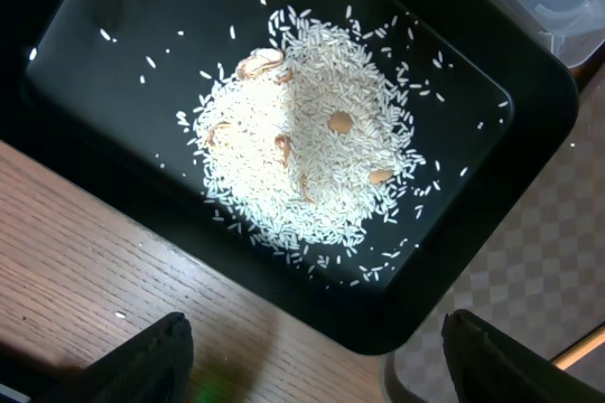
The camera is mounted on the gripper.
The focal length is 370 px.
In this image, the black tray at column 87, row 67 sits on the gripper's left.
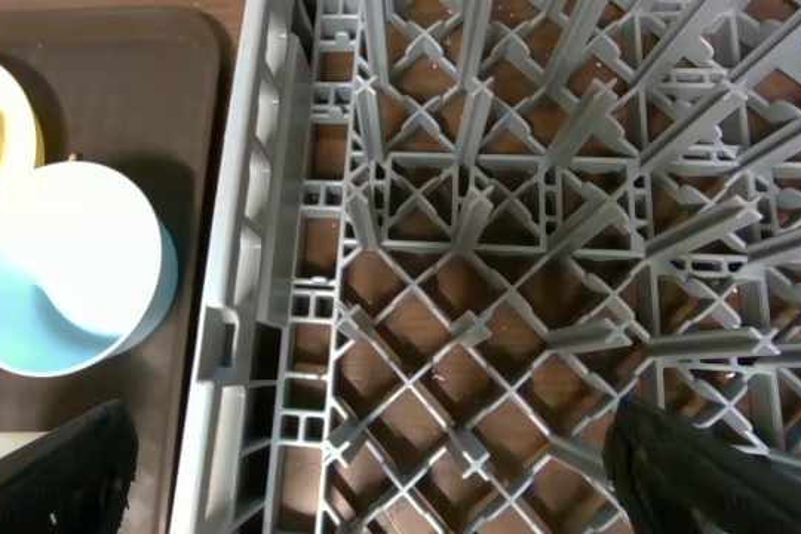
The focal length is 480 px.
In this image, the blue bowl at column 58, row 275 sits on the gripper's left.
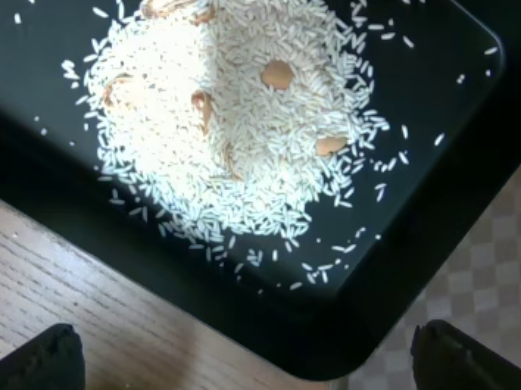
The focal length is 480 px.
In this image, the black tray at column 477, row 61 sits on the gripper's right.
